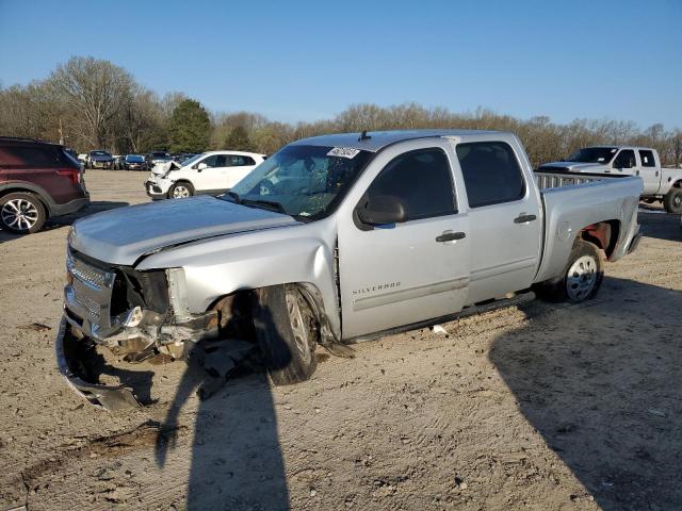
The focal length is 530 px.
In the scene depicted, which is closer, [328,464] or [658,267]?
[328,464]

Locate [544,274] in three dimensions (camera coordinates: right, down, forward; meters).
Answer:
(2.06, 0.19, 5.36)

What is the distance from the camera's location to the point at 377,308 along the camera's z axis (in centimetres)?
412

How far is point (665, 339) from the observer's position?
4992mm

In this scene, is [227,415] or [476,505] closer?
[476,505]

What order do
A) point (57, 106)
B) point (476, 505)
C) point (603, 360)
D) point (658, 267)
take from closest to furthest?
point (476, 505)
point (603, 360)
point (658, 267)
point (57, 106)

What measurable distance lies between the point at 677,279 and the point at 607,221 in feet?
6.87

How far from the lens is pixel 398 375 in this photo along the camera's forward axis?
419cm

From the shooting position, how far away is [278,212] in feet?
13.6

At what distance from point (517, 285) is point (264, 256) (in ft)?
8.80

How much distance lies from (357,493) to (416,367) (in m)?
1.68

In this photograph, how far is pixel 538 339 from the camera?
5.00 m

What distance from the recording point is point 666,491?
9.17ft

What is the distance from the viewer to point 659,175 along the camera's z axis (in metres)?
16.5

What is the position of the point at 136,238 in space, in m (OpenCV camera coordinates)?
(-1.37, -0.11, 3.54)

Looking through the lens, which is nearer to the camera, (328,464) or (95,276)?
(328,464)

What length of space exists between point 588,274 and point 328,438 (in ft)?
13.4

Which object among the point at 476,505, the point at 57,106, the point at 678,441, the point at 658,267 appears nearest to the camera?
the point at 476,505

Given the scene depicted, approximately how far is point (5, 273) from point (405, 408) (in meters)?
6.54

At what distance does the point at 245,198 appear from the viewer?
15.3ft

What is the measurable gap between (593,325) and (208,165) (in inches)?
577

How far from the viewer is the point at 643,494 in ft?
9.11

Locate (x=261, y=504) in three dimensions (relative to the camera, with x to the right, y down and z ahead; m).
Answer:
(-0.40, 1.26, 2.68)
